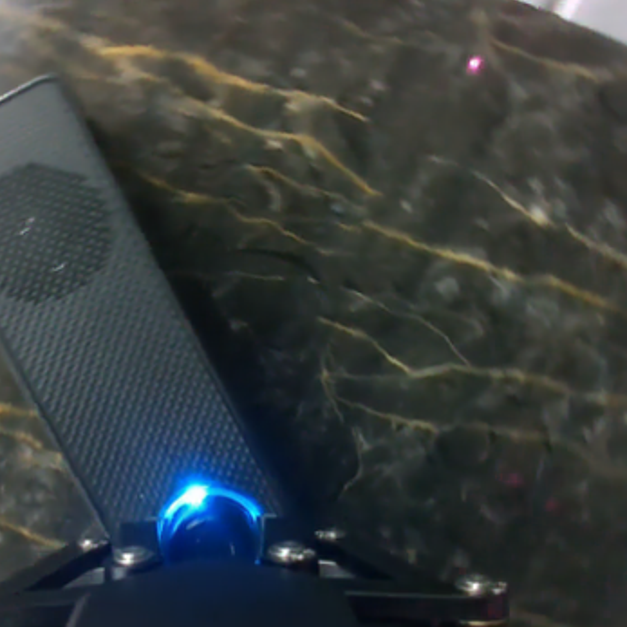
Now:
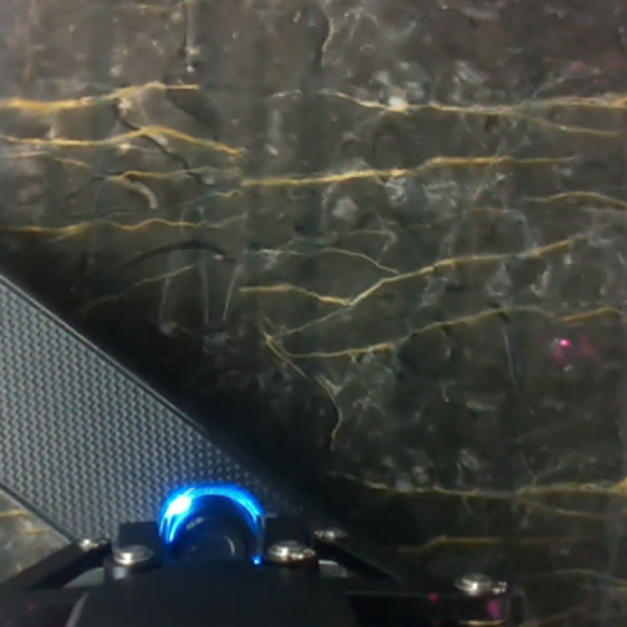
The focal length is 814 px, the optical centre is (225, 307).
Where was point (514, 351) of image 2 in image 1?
[542, 482]
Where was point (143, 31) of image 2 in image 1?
[340, 48]
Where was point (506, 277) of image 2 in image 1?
[566, 410]
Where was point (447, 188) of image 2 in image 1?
[547, 309]
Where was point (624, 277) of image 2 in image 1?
out of view
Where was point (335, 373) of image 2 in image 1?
[371, 430]
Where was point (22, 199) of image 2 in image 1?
[159, 150]
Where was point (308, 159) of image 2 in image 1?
[434, 228]
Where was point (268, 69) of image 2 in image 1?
[434, 129]
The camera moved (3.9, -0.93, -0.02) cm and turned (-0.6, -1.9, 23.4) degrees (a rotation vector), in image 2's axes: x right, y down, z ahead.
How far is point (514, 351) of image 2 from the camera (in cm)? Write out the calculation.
Same point in image 1: (542, 482)
Lens distortion: small
Without the rotation = (542, 482) rotated by (0.6, 1.9, -23.4) degrees = (615, 328)
Parallax in x = 615 - 514 = 101 px
Pixels from centre = 615 - 225 = 390 px
Depth = (focal length × move right - pixels from centre × move ahead) / parallax = (814 × 3.9 - 390 × (-0.02)) / 101 = (3174.6 - (-7.8)) / 101 = 3182.4 / 101 = 31.5 cm
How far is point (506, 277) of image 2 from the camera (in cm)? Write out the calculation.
Same point in image 1: (566, 410)
Lens distortion: small
Without the rotation = (566, 410) rotated by (0.6, 1.9, -23.4) degrees = (609, 252)
Parallax in x = 609 - 506 = 103 px
Pixels from centre = 609 - 225 = 384 px
Depth = (focal length × move right - pixels from centre × move ahead) / parallax = (814 × 3.9 - 384 × (-0.02)) / 103 = (3174.6 - (-7.68)) / 103 = 3182.28 / 103 = 30.9 cm
